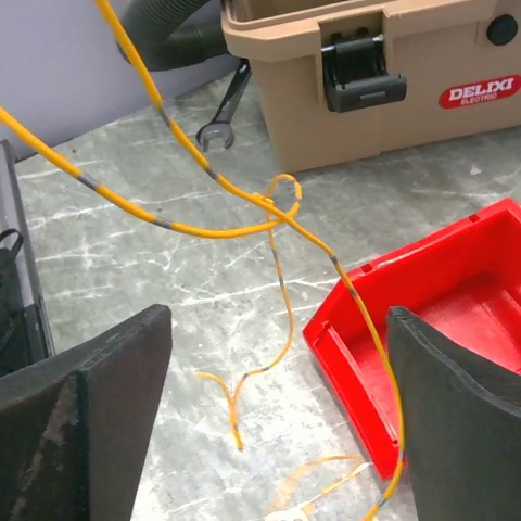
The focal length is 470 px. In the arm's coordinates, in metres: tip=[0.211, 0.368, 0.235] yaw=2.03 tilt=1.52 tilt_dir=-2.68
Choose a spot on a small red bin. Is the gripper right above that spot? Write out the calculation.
Small red bin: pixel (486, 277)
Spot straight below the gripper: (331, 479)
Offset right in the image ≈ 0.138 m
Offset up in the image ≈ 0.152 m
Image right, in the arm's axes = (cos(yaw), sin(yaw)) = (cos(2.03), sin(2.03)) = (-0.443, 0.896)
Image up, in the arm's axes = (-sin(yaw), cos(yaw)) = (-0.896, -0.443)
Move = offset right × image right + offset up × image up = 0.138 × (-0.443, 0.896) + 0.152 × (-0.896, -0.443) = (-0.197, 0.056) m
New position = tip + move = (0.211, 0.368) + (-0.197, 0.056) = (0.014, 0.424) m
Distance to move = √((-0.197)² + 0.056²) = 0.205 m
Lined up (within 0.02 m)? 0.205 ≥ 0.02, so no
